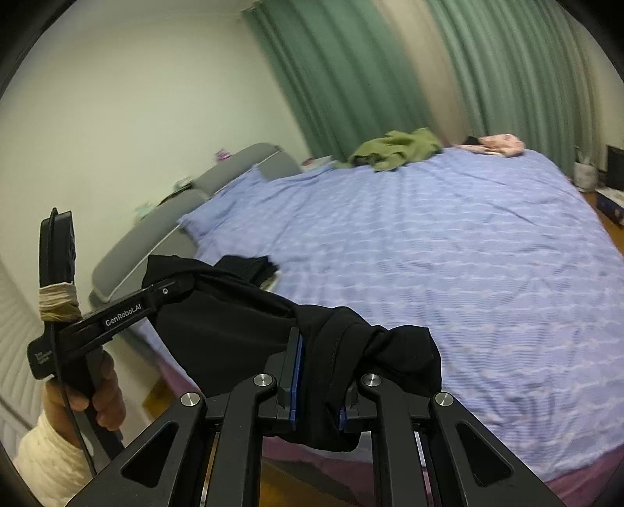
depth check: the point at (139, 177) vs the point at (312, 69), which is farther point at (312, 69)
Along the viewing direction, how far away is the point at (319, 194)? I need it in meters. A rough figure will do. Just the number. 1.3
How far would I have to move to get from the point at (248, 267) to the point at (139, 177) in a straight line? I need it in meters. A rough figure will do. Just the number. 1.2
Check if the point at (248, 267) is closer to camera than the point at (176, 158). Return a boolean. true
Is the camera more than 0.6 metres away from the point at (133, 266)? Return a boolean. true
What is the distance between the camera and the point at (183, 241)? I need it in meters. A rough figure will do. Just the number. 1.2
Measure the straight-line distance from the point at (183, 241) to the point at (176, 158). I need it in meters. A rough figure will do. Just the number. 0.7
